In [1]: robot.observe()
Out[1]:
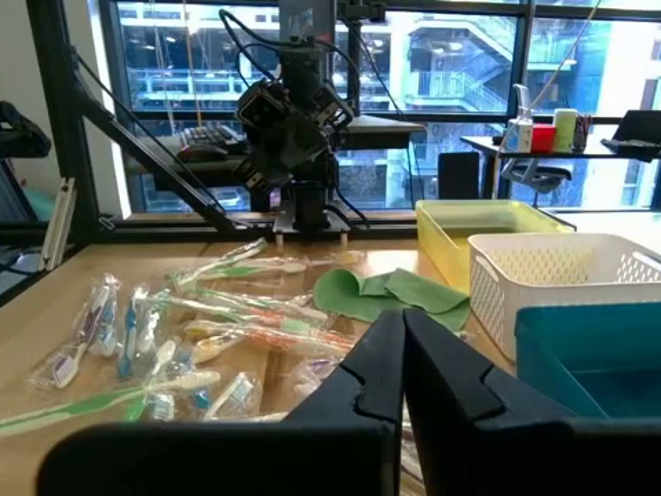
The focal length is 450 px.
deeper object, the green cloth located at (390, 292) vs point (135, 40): Point (135, 40).
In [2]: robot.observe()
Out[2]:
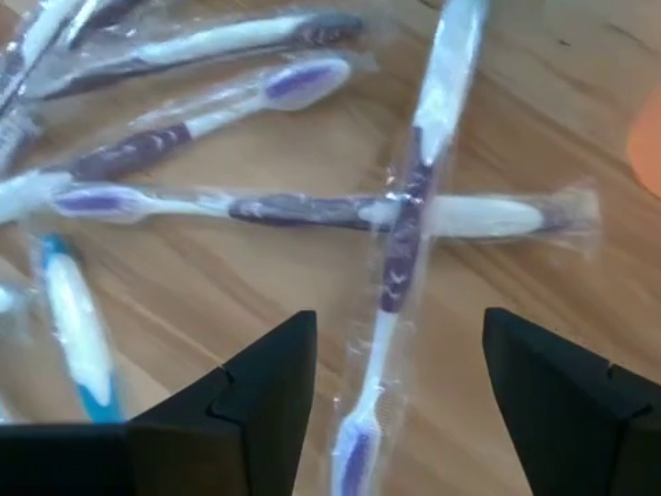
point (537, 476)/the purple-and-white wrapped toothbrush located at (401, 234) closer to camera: Point (537, 476).
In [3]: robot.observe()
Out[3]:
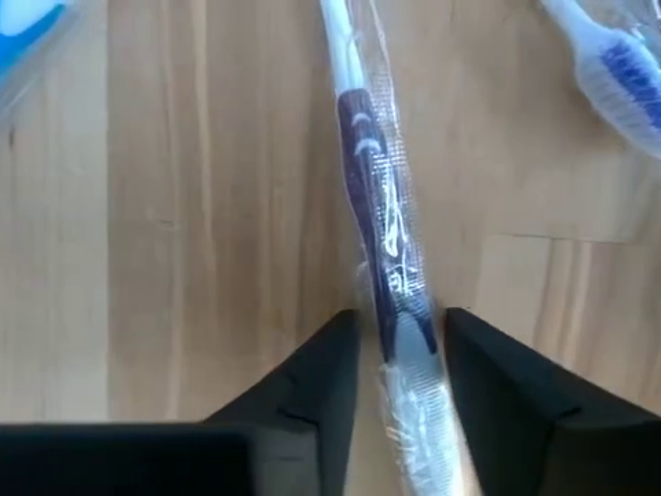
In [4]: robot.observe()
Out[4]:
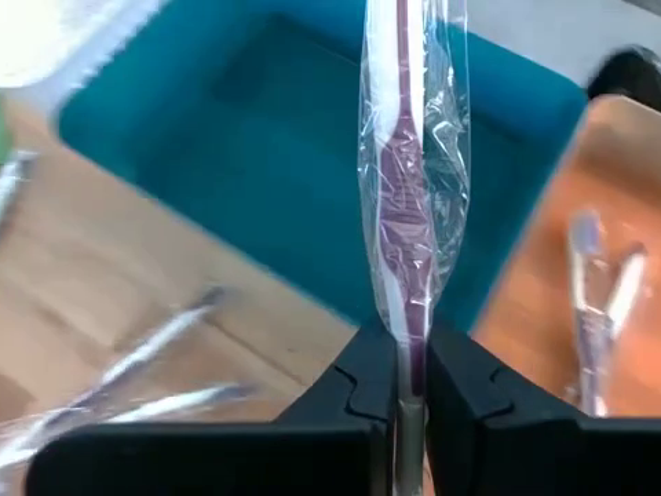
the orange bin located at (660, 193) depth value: 0.3 m.
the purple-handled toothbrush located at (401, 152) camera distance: 0.1 m.
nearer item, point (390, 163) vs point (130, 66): Point (390, 163).
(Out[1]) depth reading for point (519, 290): 0.4 m.
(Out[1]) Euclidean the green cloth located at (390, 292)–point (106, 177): 2.9 m.
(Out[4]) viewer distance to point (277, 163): 0.3 m.
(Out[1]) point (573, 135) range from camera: 2.3 m.
